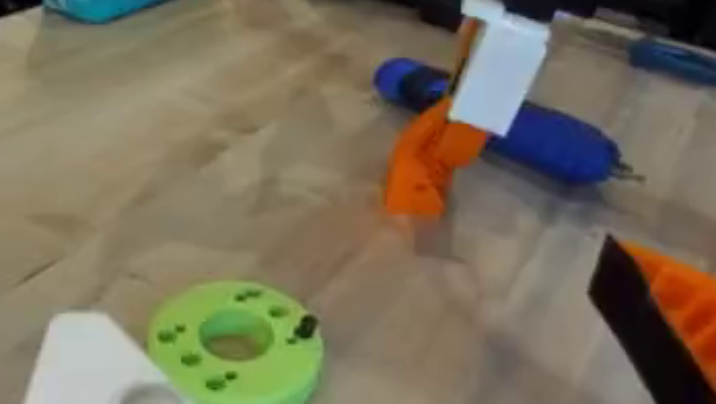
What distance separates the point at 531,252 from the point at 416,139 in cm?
10.3

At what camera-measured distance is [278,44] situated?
2.339ft

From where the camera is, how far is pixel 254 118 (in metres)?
0.590

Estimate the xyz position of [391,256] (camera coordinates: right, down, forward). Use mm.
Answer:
(20, 34, 472)

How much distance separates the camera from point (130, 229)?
450 mm

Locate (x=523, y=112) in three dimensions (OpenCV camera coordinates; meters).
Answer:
(0.121, -0.066, 0.583)

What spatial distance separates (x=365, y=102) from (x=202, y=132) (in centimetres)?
15.1

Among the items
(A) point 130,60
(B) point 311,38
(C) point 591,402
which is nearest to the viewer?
(C) point 591,402

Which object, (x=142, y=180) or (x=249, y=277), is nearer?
(x=249, y=277)

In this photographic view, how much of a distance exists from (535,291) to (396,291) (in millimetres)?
86

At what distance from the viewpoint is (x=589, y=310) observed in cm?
46.2

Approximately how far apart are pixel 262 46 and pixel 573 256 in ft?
1.153

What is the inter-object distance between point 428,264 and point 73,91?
31.9 cm

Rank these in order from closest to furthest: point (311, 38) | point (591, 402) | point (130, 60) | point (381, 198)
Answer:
point (591, 402) → point (381, 198) → point (130, 60) → point (311, 38)

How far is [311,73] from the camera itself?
672 millimetres

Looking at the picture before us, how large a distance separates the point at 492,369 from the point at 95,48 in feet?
1.488

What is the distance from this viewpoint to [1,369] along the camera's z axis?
34.4 centimetres

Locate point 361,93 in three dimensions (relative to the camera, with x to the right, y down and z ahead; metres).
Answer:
(0.001, -0.092, 0.651)

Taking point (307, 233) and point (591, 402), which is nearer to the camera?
point (591, 402)

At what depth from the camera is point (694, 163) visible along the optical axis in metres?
0.637

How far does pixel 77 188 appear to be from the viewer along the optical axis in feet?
1.564

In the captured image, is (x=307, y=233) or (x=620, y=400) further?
(x=307, y=233)

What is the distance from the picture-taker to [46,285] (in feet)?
1.305
